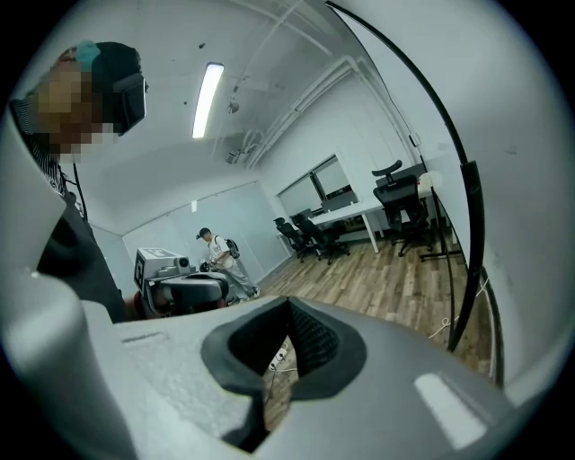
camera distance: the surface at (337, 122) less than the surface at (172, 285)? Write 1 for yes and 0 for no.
0
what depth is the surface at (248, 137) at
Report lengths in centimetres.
Roughly 259 cm.
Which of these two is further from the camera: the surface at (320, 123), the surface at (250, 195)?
Looks like the surface at (250, 195).
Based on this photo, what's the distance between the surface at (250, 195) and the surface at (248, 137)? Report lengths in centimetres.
About 136 cm.
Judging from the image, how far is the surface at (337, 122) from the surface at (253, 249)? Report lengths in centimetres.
Roughly 298 cm.
